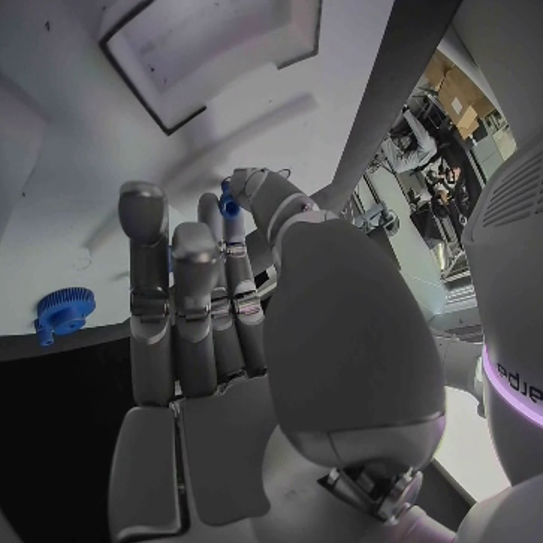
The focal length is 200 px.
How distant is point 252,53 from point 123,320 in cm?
35.3

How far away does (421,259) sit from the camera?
2966 millimetres

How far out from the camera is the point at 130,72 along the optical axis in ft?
0.126

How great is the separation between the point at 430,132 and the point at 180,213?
2923 millimetres

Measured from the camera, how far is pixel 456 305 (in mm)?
2738

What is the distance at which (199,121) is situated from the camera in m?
0.090

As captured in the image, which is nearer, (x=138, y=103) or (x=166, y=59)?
(x=166, y=59)

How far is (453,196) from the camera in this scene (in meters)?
1.831

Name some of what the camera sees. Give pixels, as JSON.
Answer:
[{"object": "small blue peg", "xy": [229, 202]}]

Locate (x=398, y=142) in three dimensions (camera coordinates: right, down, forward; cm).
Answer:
(163.1, -131.4, 205.1)

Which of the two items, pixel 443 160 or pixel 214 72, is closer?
pixel 214 72

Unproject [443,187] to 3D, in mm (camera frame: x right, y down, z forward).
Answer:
(2128, -806, 1840)

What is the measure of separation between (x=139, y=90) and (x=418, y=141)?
2702 mm

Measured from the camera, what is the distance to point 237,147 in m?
0.114

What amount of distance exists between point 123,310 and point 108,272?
0.405 feet

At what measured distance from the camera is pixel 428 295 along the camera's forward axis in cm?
306.8

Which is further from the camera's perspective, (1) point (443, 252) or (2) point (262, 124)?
(1) point (443, 252)

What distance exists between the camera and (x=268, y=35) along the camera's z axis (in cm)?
5.0
